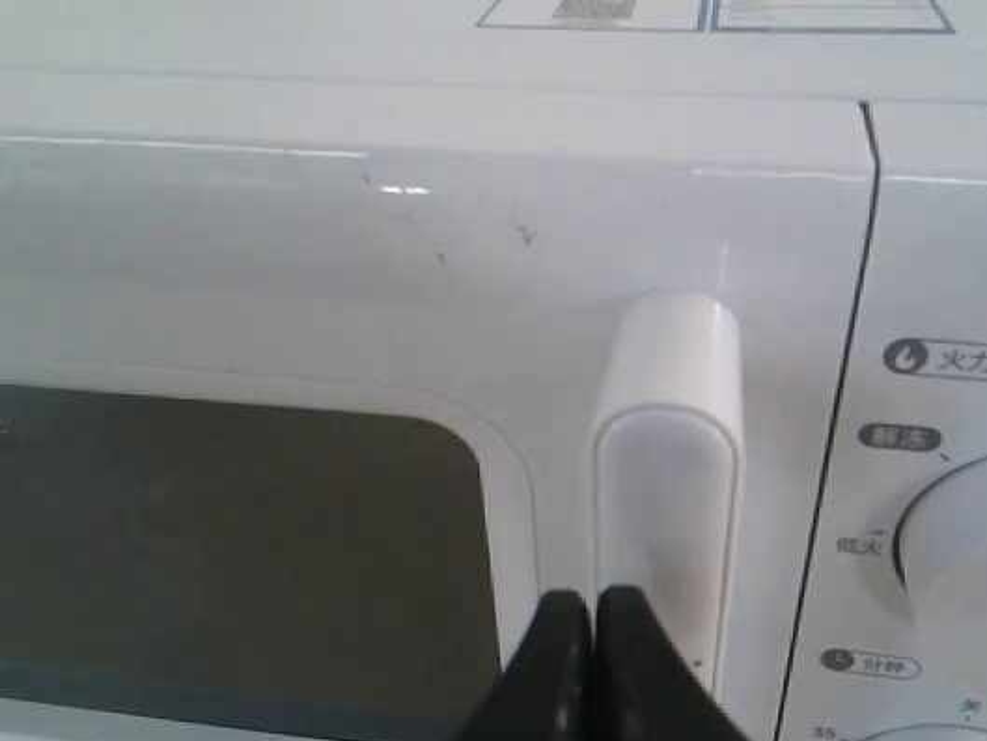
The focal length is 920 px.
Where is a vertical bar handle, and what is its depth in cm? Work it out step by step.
Position in the image: (668, 467)
Edges: (591, 485), (737, 495)
Size in pixels = sqrt((737 - 591)^2 + (495 - 485)^2) = 146 px
True size: about 2.1 cm
Distance = focal length * true size / size in pixels = 920 * 2.1 / 146 = 13.2 cm
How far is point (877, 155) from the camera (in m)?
0.132
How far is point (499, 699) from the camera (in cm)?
8.7
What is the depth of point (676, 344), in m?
0.133
